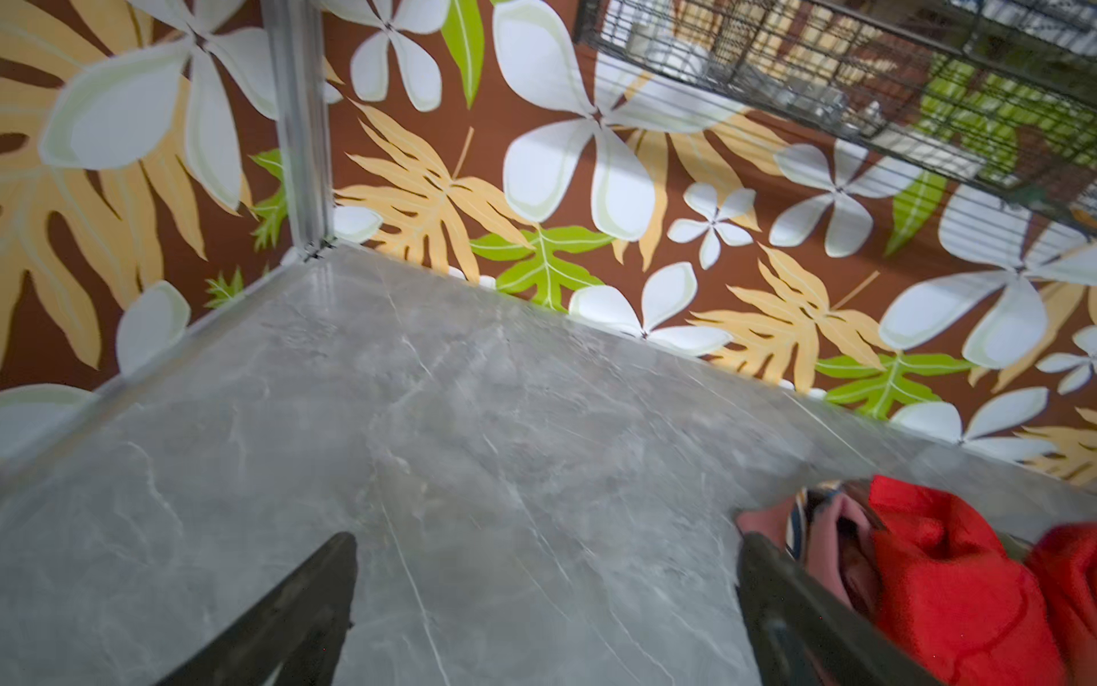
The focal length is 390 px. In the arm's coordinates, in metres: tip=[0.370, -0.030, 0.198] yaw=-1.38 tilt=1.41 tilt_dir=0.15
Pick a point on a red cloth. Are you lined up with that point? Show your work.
Red cloth: pixel (961, 613)
Where the gripper would land if lowered vertically: below the picture
Offset right in the picture ≈ 0.279 m
Offset up in the picture ≈ 0.045 m
Picture right, in the arm's axes = (cos(yaw), sin(yaw)) = (cos(-1.38), sin(-1.38)) = (0.190, -0.982)
Picture up, in the arm's axes = (-sin(yaw), cos(yaw)) = (0.982, 0.190)
Move = offset right × picture right + offset up × picture up = 0.279 × (0.190, -0.982) + 0.045 × (0.982, 0.190) = (0.097, -0.265) m
Target = tip + move = (0.370, -0.030) + (0.097, -0.265) = (0.467, -0.295) m
Distance to move = √(0.097² + (-0.265)²) = 0.282 m
Lined up (within 0.02 m)? 0.282 ≥ 0.02, so no
